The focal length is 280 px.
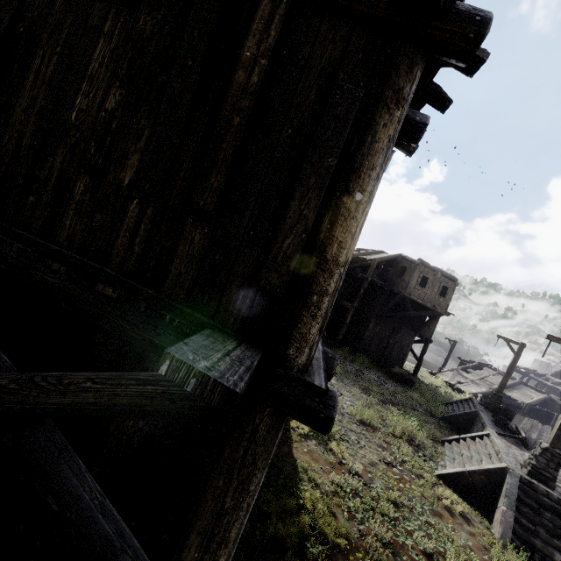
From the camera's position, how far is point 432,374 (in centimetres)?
3130

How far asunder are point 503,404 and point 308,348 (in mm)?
37379

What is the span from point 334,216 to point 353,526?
291 inches

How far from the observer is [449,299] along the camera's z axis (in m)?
24.0

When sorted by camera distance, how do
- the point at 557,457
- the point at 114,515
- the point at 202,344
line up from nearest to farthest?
the point at 202,344, the point at 114,515, the point at 557,457

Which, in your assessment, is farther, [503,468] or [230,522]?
[503,468]

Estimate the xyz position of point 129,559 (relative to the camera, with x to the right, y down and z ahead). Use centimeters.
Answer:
(-126, 232, 233)

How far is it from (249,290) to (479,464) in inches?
507

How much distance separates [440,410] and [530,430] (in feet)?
13.8

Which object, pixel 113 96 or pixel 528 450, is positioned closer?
pixel 113 96

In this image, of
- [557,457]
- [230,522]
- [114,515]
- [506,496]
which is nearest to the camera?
[230,522]

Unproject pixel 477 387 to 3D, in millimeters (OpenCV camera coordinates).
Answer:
(19819, 10814, 28250)

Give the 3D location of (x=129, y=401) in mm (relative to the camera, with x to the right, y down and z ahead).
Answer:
(-1158, 923, 2148)

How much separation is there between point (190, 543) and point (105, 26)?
403cm

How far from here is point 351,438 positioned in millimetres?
9945

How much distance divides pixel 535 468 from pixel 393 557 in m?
6.97

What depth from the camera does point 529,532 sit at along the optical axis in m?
8.12

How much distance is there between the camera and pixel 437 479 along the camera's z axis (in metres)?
9.73

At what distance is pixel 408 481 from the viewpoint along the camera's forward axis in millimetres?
8922

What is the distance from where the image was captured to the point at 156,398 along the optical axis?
7.02 feet

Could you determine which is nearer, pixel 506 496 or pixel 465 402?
pixel 506 496

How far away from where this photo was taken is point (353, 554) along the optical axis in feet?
18.3

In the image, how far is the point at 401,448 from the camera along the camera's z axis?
1074 cm
